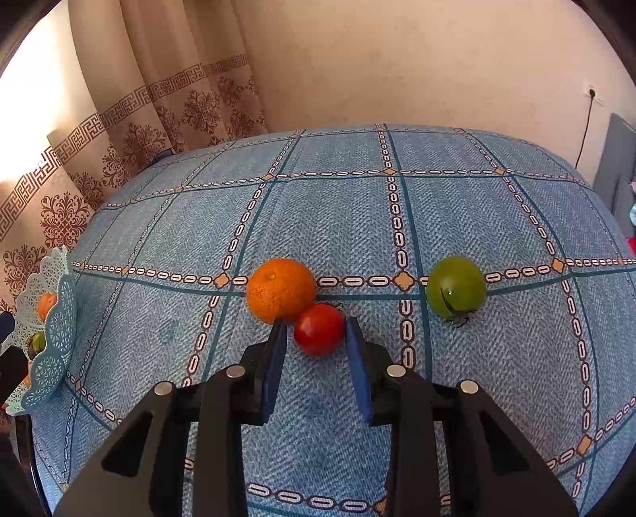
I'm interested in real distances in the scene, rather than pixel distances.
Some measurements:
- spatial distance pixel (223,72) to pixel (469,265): 1.00 metres
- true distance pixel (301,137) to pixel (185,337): 0.30 metres
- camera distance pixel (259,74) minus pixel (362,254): 0.58 metres
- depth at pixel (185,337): 0.14 metres
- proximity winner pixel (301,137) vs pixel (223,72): Pixel (301,137)
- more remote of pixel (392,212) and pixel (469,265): Pixel (392,212)
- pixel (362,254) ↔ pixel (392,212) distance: 0.05 metres
